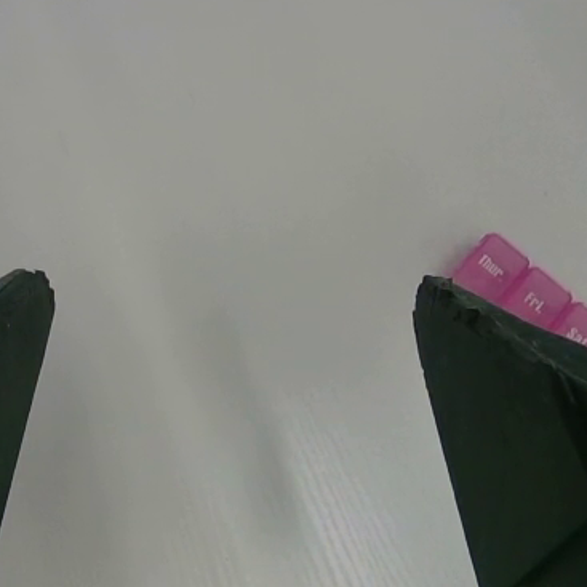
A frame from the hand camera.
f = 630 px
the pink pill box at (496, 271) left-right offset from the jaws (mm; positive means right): 142
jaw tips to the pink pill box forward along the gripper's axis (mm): 111
